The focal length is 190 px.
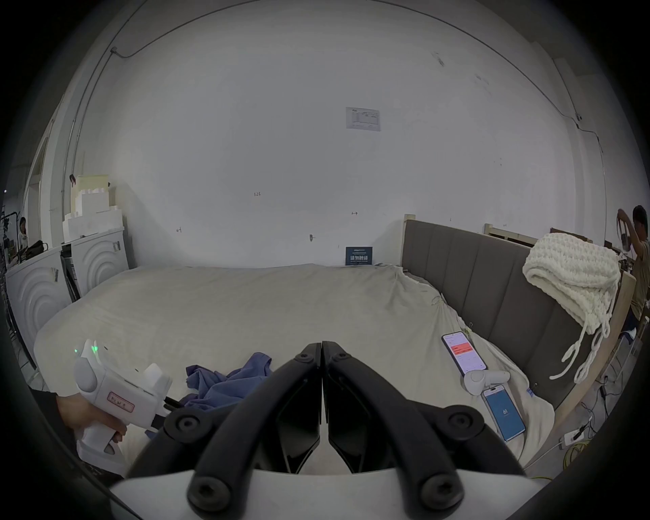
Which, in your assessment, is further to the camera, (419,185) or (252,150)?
(419,185)

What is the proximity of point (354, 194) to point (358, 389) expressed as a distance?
1.188m

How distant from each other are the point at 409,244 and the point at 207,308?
1.057 meters

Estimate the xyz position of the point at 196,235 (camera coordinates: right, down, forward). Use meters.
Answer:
(-0.906, -0.176, 1.151)

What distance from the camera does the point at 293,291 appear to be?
0.822 m

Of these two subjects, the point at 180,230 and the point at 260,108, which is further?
the point at 180,230

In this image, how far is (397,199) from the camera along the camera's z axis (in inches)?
45.74

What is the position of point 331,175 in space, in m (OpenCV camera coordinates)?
(0.038, -0.521, 1.106)

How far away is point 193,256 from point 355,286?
1.148m

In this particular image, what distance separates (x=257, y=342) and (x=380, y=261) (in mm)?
984

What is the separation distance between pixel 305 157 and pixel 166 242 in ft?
3.960

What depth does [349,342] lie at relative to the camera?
1.665 feet

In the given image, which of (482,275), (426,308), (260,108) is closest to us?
(482,275)

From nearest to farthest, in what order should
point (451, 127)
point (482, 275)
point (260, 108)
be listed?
point (482, 275), point (260, 108), point (451, 127)

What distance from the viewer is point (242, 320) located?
59.6 cm

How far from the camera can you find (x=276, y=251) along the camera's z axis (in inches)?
47.71

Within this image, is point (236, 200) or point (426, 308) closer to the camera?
point (426, 308)

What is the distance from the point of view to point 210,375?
0.345 metres

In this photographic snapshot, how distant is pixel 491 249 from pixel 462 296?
0.202 meters

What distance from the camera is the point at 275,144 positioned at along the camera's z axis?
1.031 meters

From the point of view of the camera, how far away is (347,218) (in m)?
1.183

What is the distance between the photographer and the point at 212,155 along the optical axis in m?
1.014

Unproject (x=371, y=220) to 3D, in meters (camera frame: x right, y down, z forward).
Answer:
(0.298, -0.254, 1.193)
